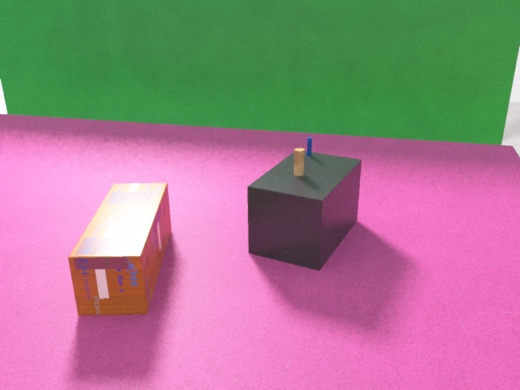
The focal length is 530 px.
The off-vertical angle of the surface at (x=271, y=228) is 0 deg.
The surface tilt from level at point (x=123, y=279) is 90 deg.
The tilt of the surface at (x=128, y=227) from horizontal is 0 deg.
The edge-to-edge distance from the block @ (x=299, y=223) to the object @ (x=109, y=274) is 0.09 metres.
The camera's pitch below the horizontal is 24 deg.
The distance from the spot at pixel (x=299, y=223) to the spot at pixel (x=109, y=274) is 0.18 metres.
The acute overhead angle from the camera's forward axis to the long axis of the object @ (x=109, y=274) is 1 deg.
